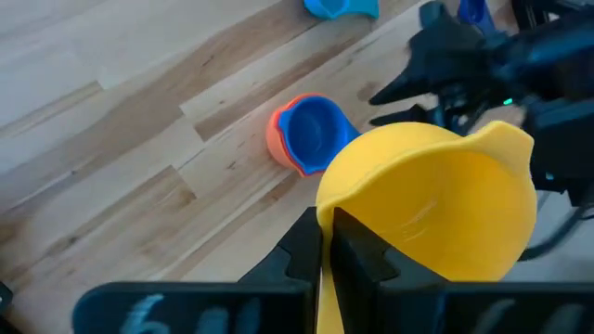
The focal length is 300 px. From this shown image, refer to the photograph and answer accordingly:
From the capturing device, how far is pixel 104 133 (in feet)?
0.91

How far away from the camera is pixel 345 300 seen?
7.9 centimetres

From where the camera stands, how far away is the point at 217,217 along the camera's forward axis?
329 millimetres

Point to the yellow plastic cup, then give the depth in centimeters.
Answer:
(436,200), 13.6 centimeters

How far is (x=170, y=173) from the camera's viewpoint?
0.30 meters

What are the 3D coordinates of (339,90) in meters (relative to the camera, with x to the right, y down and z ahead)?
(0.053, -0.104, 0.396)

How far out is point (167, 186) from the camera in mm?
304

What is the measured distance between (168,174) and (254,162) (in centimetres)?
9.3

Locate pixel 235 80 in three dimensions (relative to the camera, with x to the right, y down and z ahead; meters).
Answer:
(-0.070, -0.099, 0.331)

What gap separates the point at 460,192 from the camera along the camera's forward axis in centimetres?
12.9

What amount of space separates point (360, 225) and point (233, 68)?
11.36 inches

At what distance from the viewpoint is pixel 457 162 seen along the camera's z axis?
0.12m

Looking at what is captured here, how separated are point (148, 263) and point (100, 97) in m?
0.17

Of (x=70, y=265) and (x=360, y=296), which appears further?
(x=70, y=265)

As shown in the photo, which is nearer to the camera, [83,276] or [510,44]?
[510,44]

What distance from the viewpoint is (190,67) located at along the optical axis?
0.31 m

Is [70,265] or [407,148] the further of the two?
[70,265]

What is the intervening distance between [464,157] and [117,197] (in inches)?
11.51
